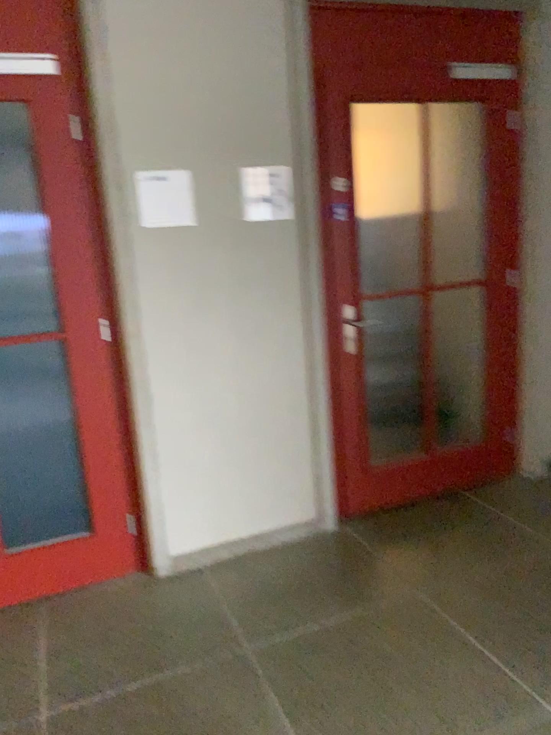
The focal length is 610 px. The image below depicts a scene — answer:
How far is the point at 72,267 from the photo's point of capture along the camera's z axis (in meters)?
2.42

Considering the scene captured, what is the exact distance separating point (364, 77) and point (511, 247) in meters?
1.15

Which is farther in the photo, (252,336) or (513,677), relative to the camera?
(252,336)

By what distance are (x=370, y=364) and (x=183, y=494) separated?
3.68ft

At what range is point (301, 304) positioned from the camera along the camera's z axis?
8.99 ft

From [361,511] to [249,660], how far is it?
118cm

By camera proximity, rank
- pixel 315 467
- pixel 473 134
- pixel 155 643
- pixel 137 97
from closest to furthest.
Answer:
pixel 155 643
pixel 137 97
pixel 315 467
pixel 473 134

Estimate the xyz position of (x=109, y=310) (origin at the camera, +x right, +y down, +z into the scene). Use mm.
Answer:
(-684, -204, 2514)

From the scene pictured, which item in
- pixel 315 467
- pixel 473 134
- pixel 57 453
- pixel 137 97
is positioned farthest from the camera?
pixel 473 134

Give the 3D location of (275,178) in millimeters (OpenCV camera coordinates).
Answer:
(5, -778, 2605)

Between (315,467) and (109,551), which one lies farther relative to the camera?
(315,467)

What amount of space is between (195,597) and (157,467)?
1.81ft

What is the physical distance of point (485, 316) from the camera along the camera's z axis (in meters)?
3.17

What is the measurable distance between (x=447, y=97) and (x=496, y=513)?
2.03 m

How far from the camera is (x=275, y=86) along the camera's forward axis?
2.55 meters

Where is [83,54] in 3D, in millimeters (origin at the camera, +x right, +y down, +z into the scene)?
(-725, -1157, 2305)

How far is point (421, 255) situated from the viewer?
344cm

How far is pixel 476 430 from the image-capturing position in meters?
3.31

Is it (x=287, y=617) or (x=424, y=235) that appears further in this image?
(x=424, y=235)

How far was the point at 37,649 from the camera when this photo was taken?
2238mm

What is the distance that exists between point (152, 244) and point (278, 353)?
2.41 ft

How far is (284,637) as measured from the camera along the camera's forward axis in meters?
2.18

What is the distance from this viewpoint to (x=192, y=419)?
2656mm
